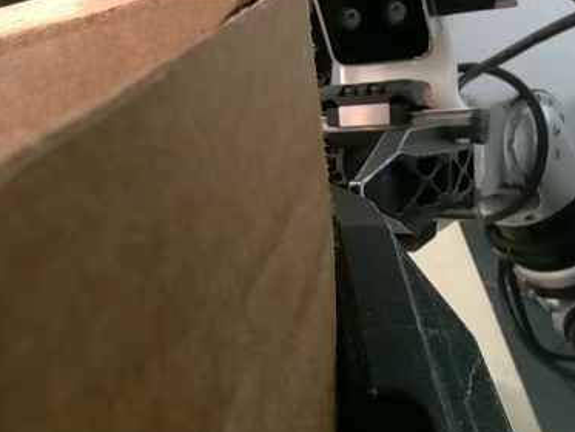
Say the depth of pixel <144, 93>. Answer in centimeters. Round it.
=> 5 cm
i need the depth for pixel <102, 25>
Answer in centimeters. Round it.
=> 6 cm
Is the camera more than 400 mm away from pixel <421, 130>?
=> no
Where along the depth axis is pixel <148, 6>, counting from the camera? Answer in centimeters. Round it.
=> 6 cm
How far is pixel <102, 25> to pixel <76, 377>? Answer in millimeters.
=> 33 mm
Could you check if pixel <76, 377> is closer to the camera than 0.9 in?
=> no
